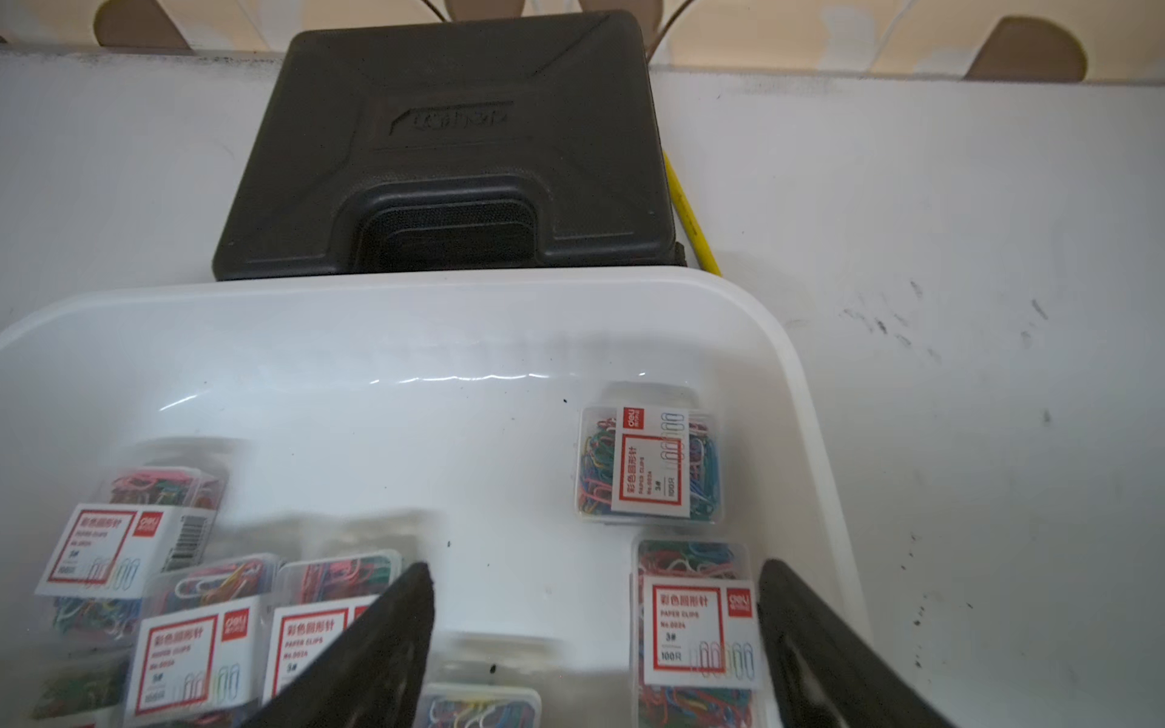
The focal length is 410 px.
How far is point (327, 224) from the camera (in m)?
0.209
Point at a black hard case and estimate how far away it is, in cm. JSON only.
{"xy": [454, 158], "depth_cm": 22.2}
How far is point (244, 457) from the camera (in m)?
0.220
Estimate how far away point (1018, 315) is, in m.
0.251
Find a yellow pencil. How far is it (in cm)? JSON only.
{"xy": [688, 213], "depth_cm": 28.0}
